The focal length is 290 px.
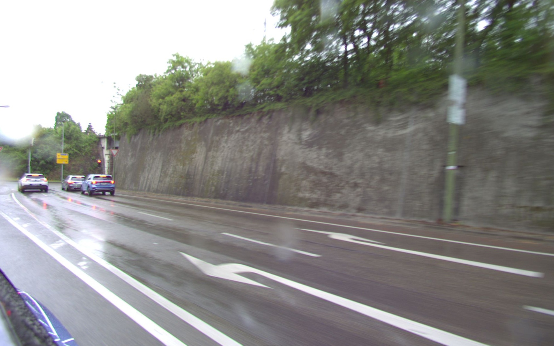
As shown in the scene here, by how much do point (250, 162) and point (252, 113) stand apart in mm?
2668

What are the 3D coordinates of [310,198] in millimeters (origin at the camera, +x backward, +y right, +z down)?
(-11145, 1466, 1009)

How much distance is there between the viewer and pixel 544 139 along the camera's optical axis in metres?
6.74

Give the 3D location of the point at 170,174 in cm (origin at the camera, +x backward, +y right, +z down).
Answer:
(-2031, -719, 14)

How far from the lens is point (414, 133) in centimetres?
890

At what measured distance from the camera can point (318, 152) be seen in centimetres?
1140

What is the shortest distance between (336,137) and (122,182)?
23564 millimetres

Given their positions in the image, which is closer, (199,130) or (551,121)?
(551,121)

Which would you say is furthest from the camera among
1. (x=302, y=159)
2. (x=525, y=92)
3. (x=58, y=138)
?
(x=58, y=138)

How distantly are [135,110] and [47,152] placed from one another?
36508 mm

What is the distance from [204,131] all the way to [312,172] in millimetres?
9525

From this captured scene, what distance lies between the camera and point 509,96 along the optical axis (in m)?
7.41

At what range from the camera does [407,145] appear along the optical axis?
900 centimetres

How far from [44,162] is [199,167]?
1852 inches

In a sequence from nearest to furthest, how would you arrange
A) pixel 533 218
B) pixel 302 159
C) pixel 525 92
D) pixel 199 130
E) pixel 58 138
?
pixel 533 218, pixel 525 92, pixel 302 159, pixel 199 130, pixel 58 138

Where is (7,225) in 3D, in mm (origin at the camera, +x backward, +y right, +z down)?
(-8590, -7920, 1535)

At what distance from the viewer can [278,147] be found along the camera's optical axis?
42.8 feet

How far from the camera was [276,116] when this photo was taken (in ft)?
44.9

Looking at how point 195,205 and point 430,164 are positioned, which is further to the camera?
point 195,205

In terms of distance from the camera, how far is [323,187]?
10.9 m

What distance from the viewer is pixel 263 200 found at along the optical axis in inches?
512

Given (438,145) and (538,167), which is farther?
(438,145)

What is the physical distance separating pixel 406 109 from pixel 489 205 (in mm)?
3642
